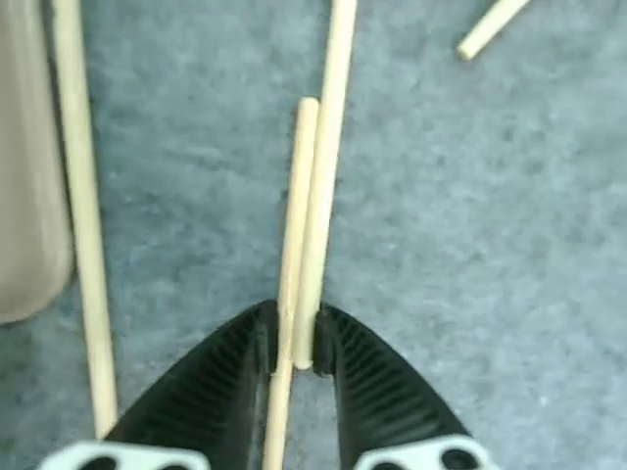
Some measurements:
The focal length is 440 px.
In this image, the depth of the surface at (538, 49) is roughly 12 cm.
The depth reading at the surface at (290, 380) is 14 cm.
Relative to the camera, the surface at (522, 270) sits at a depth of 13 cm.
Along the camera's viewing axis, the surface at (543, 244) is 13 cm out.
